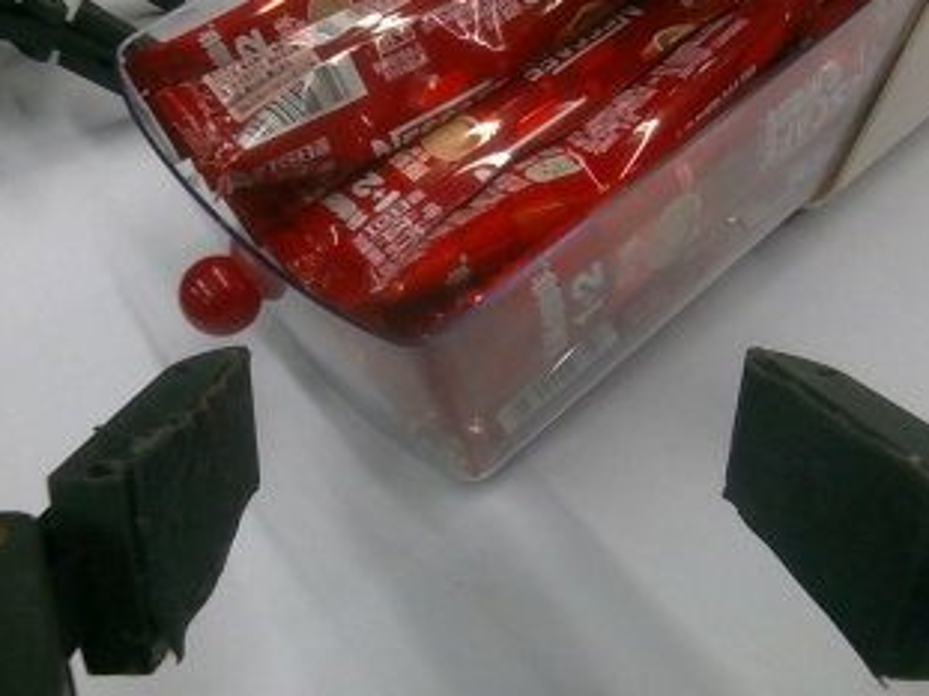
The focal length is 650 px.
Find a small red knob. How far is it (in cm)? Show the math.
Location: (219, 294)
Endpoints: (191, 265), (247, 327)
Size in the image = sqrt((247 - 191)^2 + (327 - 265)^2) = 84 px
Real size: about 1.7 cm
Depth = focal length * real size / size in the image = 650 * 1.7 / 84 = 13.2 cm
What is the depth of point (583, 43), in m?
0.162
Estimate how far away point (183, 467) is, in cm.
7.3
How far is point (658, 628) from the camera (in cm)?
12.3
